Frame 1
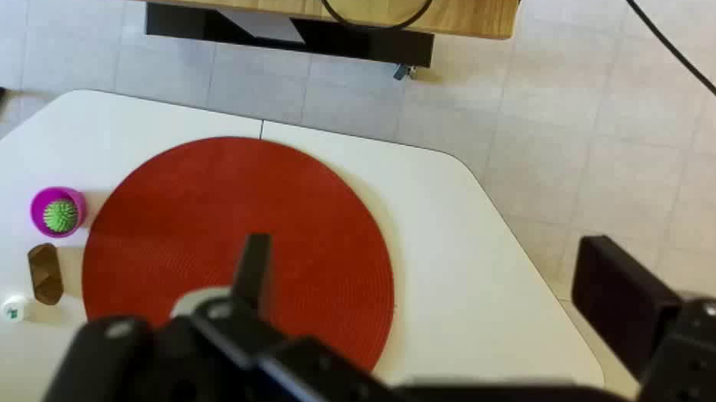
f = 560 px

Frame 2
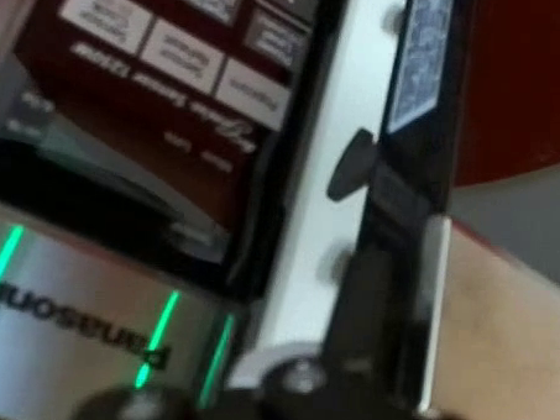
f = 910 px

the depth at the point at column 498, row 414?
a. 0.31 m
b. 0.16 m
b
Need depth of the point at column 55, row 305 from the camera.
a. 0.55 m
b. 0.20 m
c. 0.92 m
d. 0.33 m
b
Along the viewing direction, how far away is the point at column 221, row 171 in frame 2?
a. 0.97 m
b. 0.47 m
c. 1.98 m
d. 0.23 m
d
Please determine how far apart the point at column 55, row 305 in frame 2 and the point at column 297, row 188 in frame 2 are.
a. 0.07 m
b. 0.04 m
a
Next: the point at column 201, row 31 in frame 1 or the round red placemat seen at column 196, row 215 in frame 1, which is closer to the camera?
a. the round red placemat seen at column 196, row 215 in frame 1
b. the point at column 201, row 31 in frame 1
a
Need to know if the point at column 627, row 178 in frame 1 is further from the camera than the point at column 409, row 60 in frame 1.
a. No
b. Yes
b
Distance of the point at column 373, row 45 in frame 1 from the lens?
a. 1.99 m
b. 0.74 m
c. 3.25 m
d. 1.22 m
d
